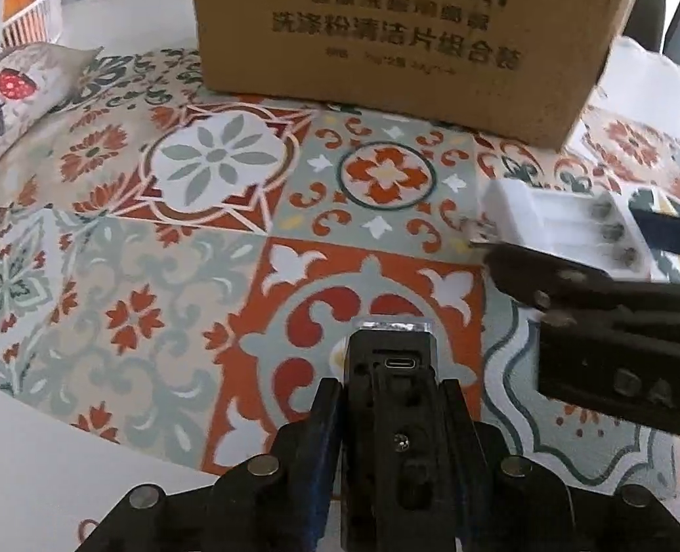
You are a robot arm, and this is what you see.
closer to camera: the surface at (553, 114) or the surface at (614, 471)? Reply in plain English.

The surface at (614, 471).

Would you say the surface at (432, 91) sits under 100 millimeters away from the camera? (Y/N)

N

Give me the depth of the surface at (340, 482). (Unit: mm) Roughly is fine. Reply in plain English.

112 millimeters from the camera.

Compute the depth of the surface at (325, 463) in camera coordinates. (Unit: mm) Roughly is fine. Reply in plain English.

82 millimeters, roughly.

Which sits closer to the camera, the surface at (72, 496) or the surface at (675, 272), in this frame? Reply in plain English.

Closer: the surface at (72, 496)

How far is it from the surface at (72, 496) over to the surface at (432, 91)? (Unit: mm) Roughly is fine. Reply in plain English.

roughly 256 millimeters

